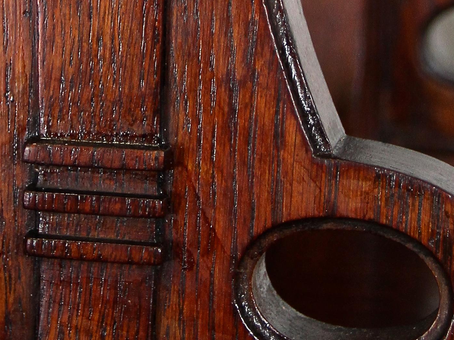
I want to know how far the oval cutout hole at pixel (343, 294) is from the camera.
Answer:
Depth: 53.0 cm.
